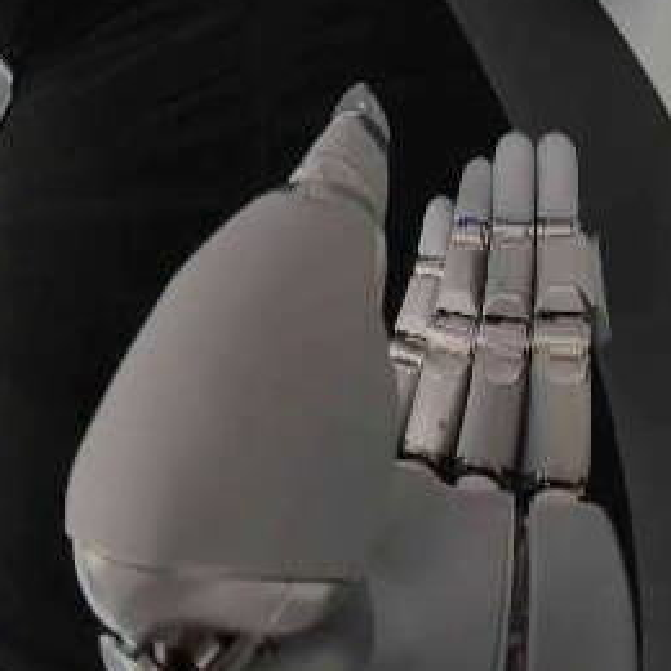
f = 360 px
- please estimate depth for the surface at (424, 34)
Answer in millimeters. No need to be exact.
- 874 mm.
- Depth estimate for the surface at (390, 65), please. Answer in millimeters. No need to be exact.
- 855 mm.
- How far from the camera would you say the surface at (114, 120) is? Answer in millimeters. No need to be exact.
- 969 mm.
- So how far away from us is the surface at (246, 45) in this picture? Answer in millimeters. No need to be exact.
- 960 mm.
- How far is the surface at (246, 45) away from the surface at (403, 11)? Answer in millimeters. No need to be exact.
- 523 mm.
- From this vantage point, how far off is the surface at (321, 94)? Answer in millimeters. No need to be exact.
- 856 mm.
